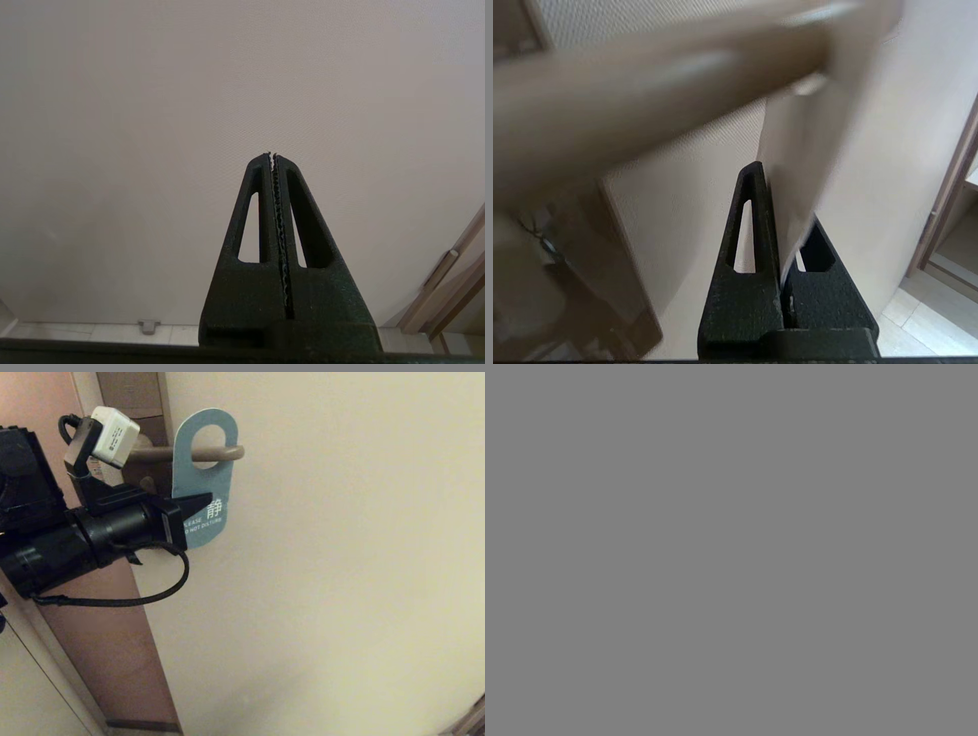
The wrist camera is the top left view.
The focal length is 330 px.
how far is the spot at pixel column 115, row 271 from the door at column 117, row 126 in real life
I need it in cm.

34.6cm

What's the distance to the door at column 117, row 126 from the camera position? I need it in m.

0.395m

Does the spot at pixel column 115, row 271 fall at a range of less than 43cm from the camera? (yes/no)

no

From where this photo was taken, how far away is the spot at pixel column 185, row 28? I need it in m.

0.317m

